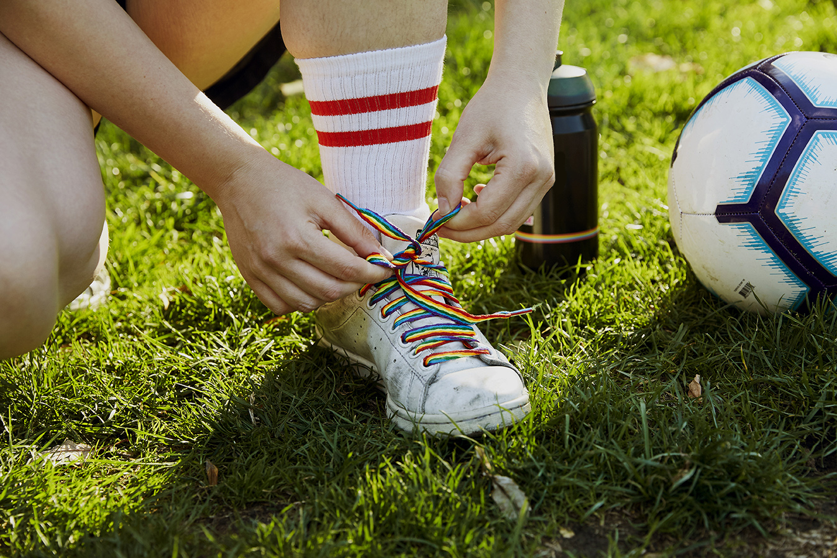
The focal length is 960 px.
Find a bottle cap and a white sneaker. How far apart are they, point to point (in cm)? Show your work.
Bottle cap: pixel (569, 87), depth ≈ 87.8 cm
White sneaker: pixel (424, 347), depth ≈ 73.2 cm
Difference in the image plane ≈ 26.3 cm
Depth difference = 87.8 − 73.2 = 14.6 cm
Distance = √(difference in the image plane² + depth difference²) = √(26.3² + 14.6²) = 30.1 cm
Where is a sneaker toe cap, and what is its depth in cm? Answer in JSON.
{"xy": [475, 390], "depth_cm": 70.1}
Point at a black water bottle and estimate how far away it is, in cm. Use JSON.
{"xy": [573, 178], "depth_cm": 89.9}
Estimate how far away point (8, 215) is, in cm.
63.8
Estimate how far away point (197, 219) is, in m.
1.09
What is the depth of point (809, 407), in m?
0.71
